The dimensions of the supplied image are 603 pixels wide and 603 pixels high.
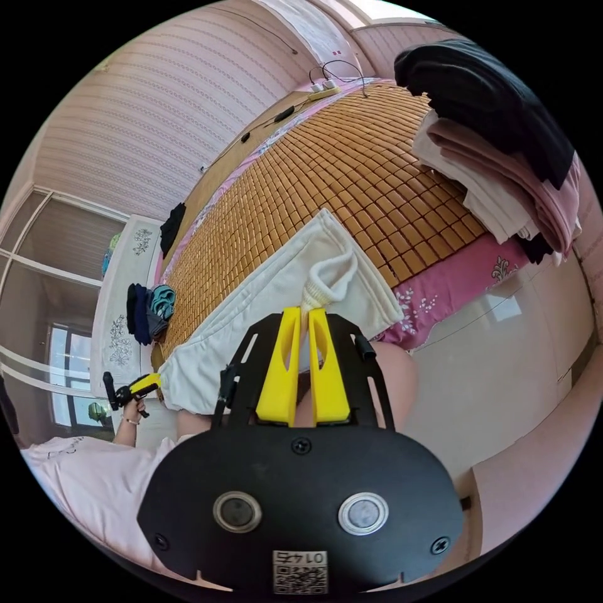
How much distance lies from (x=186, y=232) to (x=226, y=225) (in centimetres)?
76.0

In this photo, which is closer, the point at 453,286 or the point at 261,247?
the point at 453,286

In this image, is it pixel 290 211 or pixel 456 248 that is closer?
pixel 456 248

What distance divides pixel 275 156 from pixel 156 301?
992 mm

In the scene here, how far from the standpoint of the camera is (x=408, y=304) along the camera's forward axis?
0.25 m

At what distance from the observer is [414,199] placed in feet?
0.82

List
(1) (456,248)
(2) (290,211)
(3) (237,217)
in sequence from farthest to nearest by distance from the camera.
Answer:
1. (3) (237,217)
2. (2) (290,211)
3. (1) (456,248)

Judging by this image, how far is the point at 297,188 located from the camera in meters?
0.44

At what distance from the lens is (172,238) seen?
1.34 m

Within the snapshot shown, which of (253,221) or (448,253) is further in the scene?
(253,221)

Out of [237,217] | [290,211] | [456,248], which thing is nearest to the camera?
[456,248]

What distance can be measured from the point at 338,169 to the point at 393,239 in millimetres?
266

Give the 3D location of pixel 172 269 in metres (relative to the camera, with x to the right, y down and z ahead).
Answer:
(-0.991, -0.292, 1.116)

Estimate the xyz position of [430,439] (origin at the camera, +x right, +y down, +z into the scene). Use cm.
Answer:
(56.4, 58.0, 52.6)

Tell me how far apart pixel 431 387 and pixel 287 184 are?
3.078 feet

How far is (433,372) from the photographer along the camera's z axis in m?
0.60

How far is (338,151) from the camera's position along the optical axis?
382 mm

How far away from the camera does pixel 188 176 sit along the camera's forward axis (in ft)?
4.50

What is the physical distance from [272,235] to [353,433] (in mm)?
481

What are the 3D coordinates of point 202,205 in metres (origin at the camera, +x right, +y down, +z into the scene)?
(-0.710, -0.720, 1.016)

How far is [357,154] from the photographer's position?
1.116ft

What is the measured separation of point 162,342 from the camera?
92.6cm

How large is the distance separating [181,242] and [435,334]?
5.464ft
